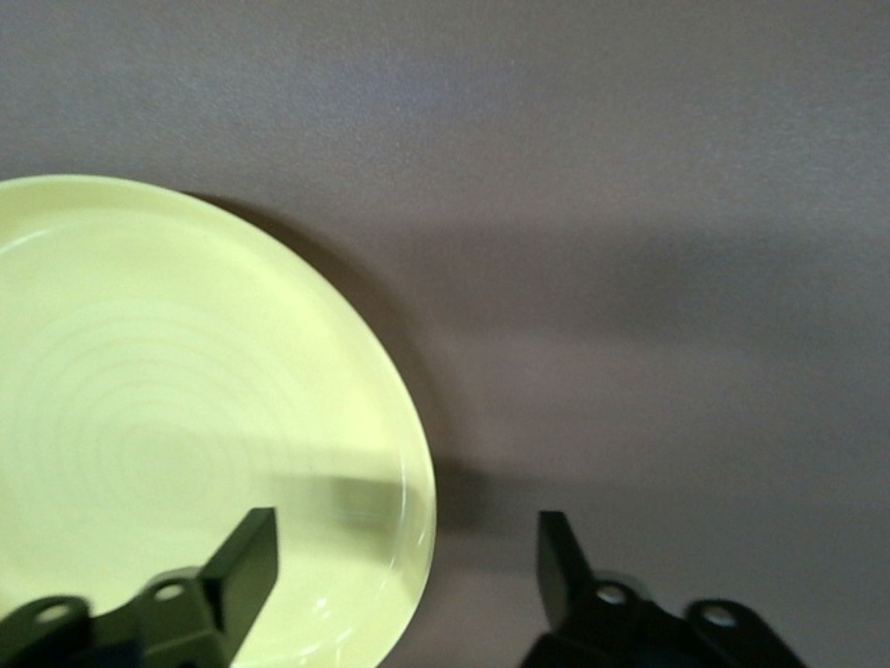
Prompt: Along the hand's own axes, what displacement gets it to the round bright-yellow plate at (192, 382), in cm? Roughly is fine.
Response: left 7 cm, then up 5 cm, then forward 1 cm

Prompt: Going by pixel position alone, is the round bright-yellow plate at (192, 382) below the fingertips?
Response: no

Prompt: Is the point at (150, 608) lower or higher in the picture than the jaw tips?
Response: lower

